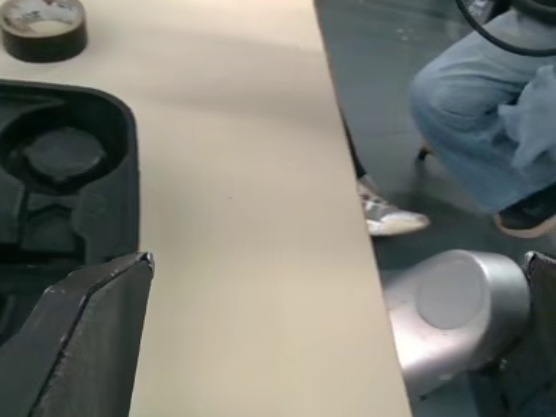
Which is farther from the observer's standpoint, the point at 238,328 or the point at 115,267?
the point at 238,328

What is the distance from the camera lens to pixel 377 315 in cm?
24.9

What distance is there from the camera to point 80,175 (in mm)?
258

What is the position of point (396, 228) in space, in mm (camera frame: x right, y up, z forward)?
(224, -38, 1069)

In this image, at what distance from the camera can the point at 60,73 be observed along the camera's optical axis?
1.089 feet

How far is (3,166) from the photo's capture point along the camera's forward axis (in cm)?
24.8

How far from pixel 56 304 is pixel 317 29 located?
0.362m

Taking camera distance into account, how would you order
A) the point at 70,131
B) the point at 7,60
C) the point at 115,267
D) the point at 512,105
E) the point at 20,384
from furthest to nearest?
1. the point at 512,105
2. the point at 7,60
3. the point at 70,131
4. the point at 115,267
5. the point at 20,384

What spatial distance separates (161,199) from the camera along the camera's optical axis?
0.906 feet

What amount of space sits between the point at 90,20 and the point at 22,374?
1.136ft

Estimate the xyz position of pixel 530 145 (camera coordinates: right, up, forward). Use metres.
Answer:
(0.403, 0.101, 0.893)

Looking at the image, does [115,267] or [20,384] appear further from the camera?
[115,267]

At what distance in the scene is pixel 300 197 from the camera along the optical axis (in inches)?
11.50

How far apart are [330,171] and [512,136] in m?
0.710

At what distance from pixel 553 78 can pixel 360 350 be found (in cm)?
78.2

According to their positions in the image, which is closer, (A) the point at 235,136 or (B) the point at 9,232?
(B) the point at 9,232

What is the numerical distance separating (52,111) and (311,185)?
0.436 ft

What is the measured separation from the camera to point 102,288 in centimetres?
7.9

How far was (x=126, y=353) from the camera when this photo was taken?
0.089 m

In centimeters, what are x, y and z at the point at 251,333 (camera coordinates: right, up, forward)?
(-1.1, -5.2, 23.4)

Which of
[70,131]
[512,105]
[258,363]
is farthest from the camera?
[512,105]

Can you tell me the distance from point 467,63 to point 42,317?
955 mm

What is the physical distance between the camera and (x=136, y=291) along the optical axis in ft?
0.311
